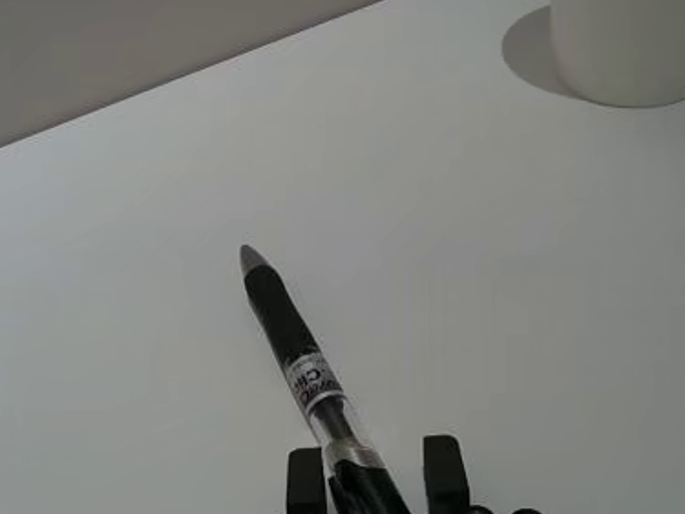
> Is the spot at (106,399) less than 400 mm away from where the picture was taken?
yes
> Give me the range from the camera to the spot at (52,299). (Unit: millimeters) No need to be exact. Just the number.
234
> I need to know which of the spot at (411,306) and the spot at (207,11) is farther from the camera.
spot at (207,11)
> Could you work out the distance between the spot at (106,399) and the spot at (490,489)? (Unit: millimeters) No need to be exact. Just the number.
111
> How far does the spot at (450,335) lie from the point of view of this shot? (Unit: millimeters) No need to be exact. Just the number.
217
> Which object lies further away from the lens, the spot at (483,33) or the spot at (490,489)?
spot at (483,33)
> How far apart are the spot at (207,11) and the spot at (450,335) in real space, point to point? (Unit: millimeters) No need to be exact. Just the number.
200
